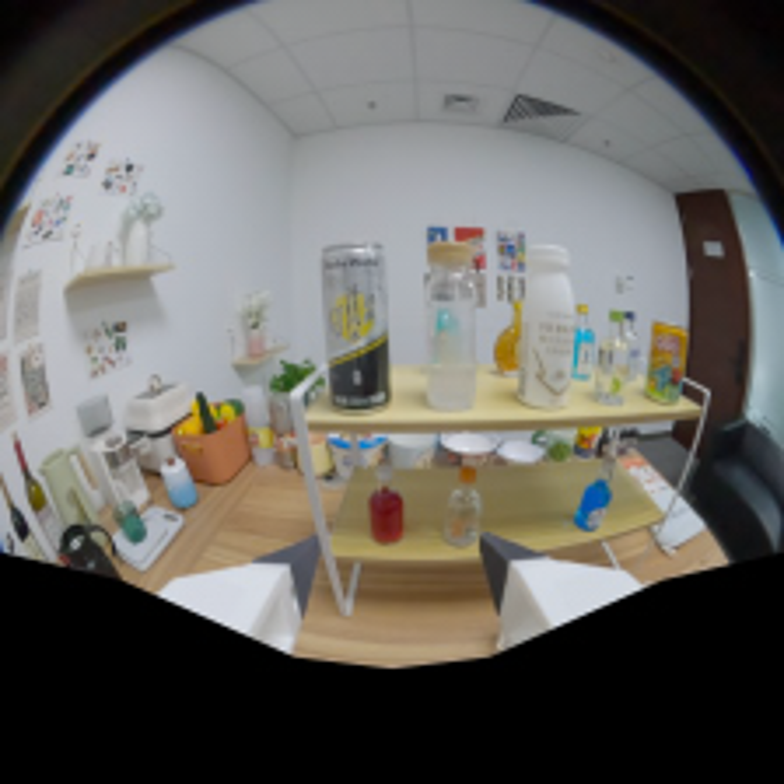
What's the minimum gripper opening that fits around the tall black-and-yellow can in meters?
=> ~0.049 meters
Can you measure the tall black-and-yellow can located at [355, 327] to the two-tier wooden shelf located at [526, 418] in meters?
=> ~0.162 meters
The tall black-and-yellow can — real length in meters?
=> ~0.133 meters
